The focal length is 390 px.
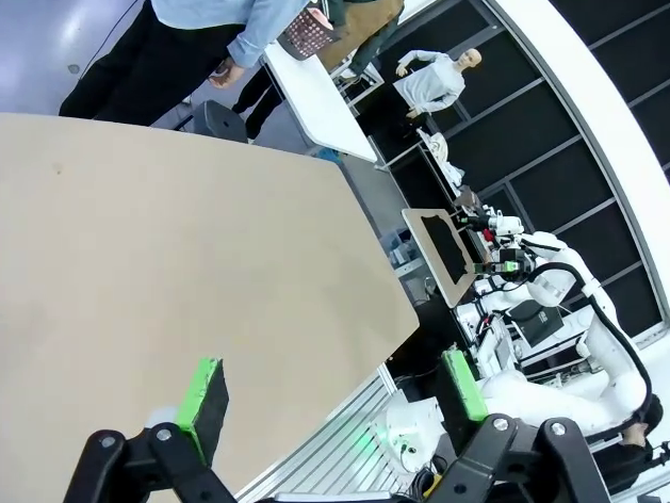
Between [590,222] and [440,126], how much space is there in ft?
7.866

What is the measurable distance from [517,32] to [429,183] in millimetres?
2433

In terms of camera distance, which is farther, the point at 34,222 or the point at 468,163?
the point at 468,163

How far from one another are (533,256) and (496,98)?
444.2 cm

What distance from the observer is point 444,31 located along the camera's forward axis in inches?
183.42

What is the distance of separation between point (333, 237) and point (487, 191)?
438.6 centimetres

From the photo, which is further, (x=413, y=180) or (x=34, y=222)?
(x=413, y=180)

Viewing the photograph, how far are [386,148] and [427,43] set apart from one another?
1.701 meters

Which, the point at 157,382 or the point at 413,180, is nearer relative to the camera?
the point at 157,382

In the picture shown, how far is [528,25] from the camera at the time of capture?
396.1 centimetres

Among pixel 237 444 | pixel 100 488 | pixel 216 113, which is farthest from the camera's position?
pixel 216 113

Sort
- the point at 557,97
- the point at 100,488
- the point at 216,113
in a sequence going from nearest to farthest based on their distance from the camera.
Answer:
1. the point at 100,488
2. the point at 216,113
3. the point at 557,97

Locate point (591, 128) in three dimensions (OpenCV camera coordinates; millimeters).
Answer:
(3141, -1517, 3826)

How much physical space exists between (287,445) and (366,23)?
2106 mm

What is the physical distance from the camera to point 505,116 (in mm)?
4528

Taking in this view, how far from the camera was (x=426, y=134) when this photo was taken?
4719 mm

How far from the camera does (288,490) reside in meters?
0.656

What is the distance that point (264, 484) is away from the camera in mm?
623

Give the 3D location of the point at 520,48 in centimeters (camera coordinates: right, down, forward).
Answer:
(246.9, -271.3, 424.0)

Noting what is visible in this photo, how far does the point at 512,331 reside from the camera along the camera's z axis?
286.4 centimetres

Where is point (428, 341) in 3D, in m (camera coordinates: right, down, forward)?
(0.534, 0.511, 2.115)

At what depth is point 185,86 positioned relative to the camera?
105.6 centimetres

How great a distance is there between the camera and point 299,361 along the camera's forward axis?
0.658m
